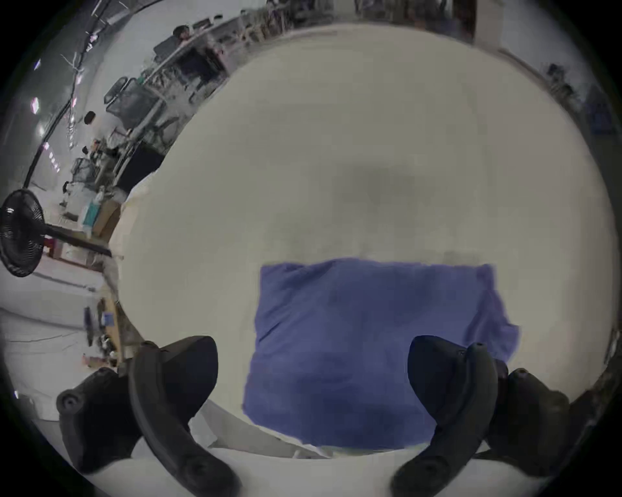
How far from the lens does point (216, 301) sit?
0.239 m

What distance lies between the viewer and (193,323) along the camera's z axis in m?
0.238

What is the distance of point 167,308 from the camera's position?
25.8 cm

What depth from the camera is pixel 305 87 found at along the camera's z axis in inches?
12.09

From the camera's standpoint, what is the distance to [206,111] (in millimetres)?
405
